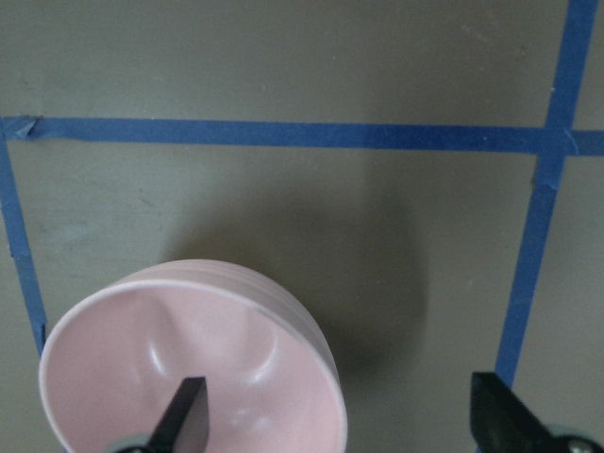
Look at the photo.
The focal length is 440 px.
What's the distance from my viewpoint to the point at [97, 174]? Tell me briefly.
Depth: 8 inches.
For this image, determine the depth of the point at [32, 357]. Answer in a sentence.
It's 9 inches away.
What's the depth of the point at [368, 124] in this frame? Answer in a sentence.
The camera is 7 inches from the point at [368, 124].
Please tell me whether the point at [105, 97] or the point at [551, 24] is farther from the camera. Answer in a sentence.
I'd go with the point at [105, 97].
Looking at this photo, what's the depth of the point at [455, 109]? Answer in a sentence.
It's about 7 inches away.
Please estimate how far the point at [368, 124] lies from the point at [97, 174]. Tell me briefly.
Best guess: 5 inches.
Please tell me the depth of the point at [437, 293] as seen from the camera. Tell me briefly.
Approximately 8 inches.
